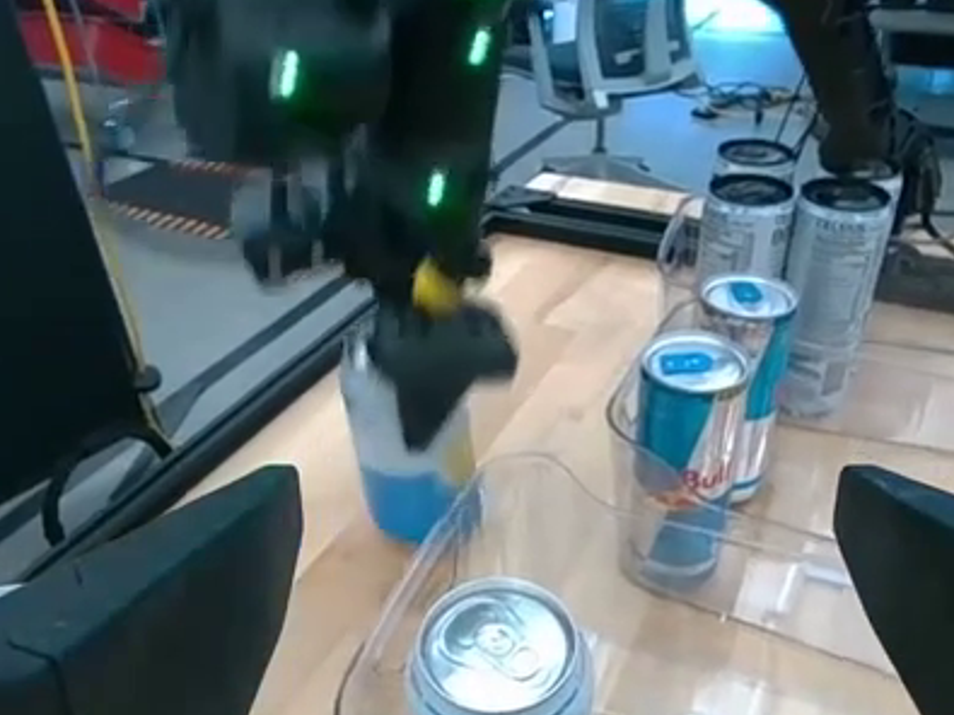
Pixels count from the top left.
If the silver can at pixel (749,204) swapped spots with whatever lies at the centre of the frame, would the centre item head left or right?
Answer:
right
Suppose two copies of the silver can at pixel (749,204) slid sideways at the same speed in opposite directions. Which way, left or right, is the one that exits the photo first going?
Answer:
right
